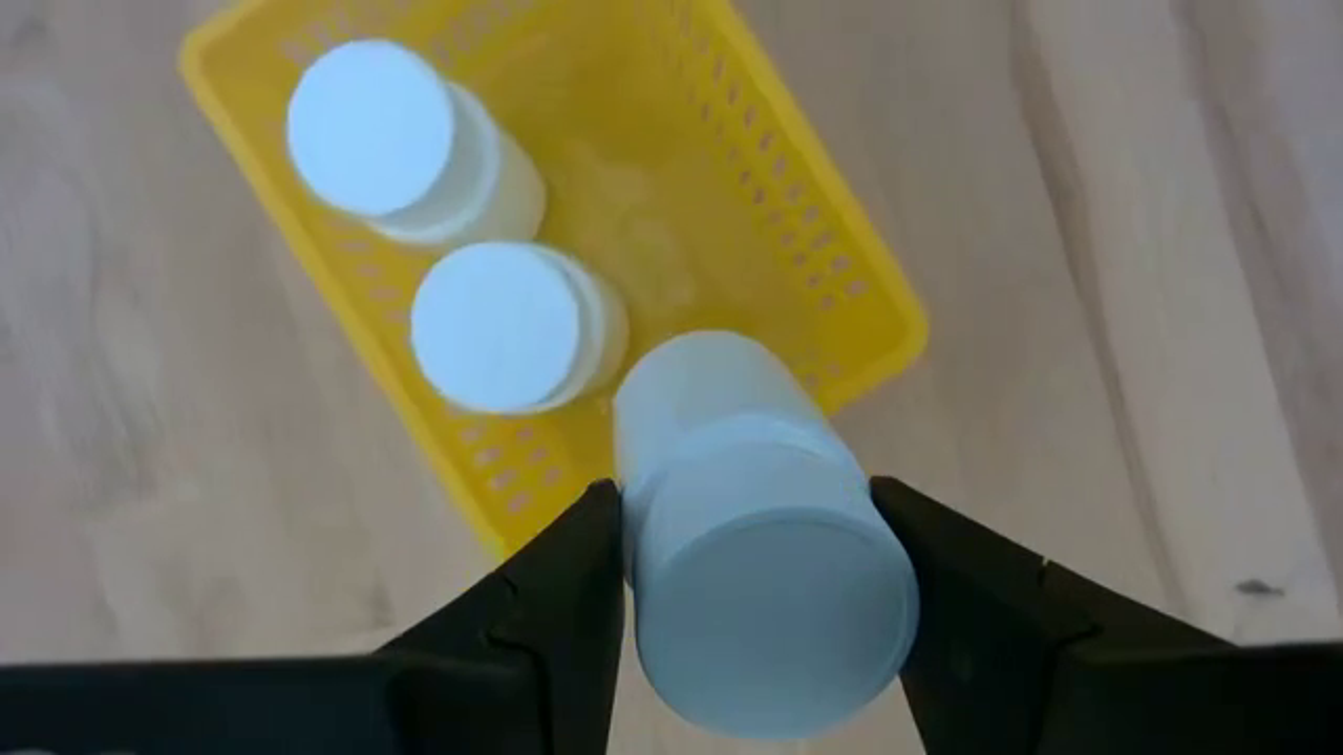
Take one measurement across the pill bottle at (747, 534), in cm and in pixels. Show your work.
Real size ≈ 3.3 cm
Opposite edges: (624, 555), (879, 513)
Apparent size = √((879 − 624)² + (555 − 513)²) = 258 px
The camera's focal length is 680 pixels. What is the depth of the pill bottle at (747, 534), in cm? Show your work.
Distance = focal length × real size / apparent size = 680 × 3.3 / 258 = 8.7 cm
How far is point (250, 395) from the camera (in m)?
0.223
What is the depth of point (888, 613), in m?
0.082
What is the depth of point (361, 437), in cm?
22.2
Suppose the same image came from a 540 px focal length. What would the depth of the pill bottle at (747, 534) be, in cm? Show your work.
Distance = focal length × real size / apparent size = 540 × 3.3 / 258 = 6.9 cm
